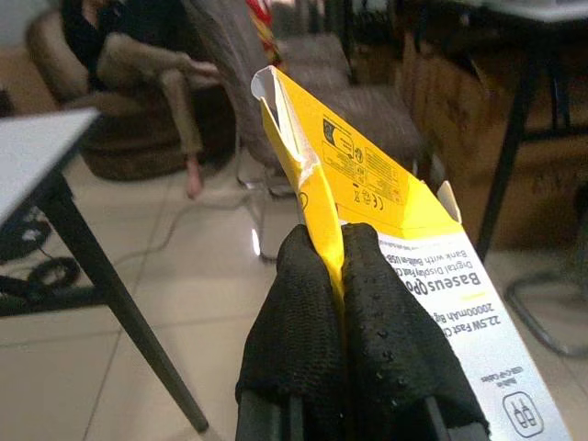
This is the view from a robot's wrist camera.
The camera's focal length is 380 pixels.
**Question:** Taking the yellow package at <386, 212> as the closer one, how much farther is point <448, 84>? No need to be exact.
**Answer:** roughly 0.90 m

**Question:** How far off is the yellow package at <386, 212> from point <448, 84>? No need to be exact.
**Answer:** roughly 1.05 m

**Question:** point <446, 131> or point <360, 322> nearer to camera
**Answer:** point <360, 322>

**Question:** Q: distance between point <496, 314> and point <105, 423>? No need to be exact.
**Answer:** roughly 1.02 m

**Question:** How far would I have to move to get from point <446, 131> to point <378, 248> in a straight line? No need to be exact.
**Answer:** roughly 1.12 m

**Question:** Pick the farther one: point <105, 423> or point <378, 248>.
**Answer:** point <105, 423>

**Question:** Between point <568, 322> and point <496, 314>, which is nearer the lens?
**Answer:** point <496, 314>

